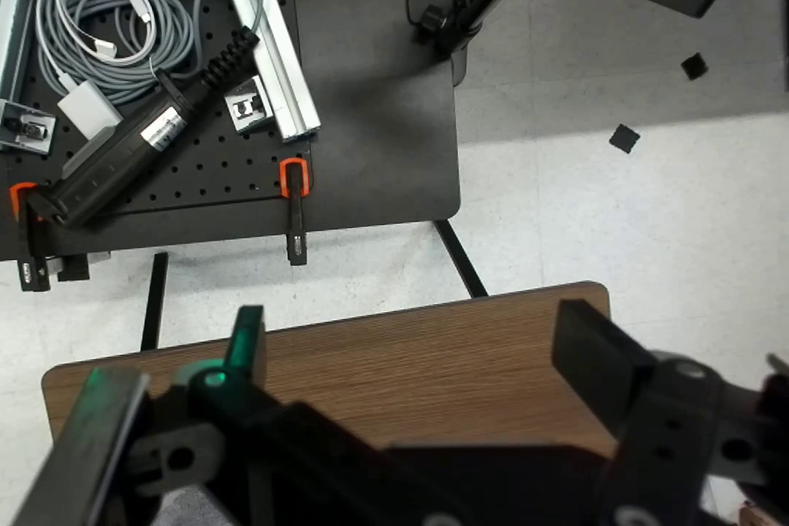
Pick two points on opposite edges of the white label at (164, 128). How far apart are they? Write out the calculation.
Actual size ≈ 3.8 cm
Opposite edges: (150, 143), (178, 115)
Apparent size = sqrt((178 - 150)^2 + (143 - 115)^2) = 40 px
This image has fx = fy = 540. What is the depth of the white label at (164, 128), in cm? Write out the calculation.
Depth = focal length * actual size / apparent size = 540 * 3.8 / 40 = 51.3 cm
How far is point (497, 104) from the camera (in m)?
1.24
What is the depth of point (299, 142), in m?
0.55
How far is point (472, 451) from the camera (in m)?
0.10
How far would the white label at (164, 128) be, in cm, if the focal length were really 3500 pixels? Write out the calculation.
Depth = focal length * actual size / apparent size = 3500 * 3.8 / 40 = 332.5 cm
